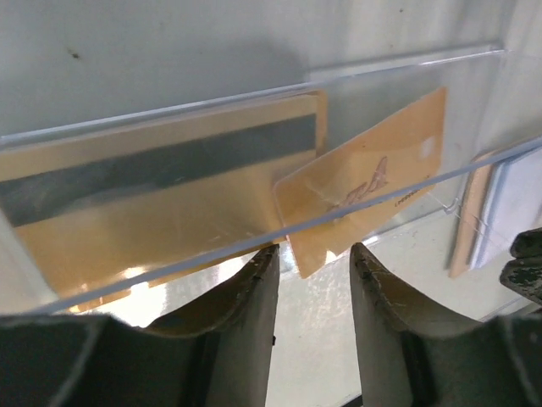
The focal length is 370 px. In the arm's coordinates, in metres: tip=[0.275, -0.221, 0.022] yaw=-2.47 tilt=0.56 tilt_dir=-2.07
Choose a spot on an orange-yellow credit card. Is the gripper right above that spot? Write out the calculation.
Orange-yellow credit card: pixel (387, 158)
Where the gripper would land: (302, 237)
Gap right in the picture ≈ 0.045 m
Gap up in the picture ≈ 0.024 m
Picture right, in the arm's axes = (cos(yaw), sin(yaw)) = (cos(-2.47), sin(-2.47)) = (-0.783, -0.622)
Picture up, in the arm's axes = (-sin(yaw), cos(yaw)) = (0.622, -0.783)
Move = gap right × picture right + gap up × picture up = 0.045 × (-0.783, -0.622) + 0.024 × (0.622, -0.783) = (-0.020, -0.047) m
New position = tip + move = (0.275, -0.221) + (-0.020, -0.047) = (0.255, -0.268) m
Distance to move = √((-0.020)² + (-0.047)²) = 0.051 m
Lined up (within 0.02 m)? 0.051 ≥ 0.02, so no
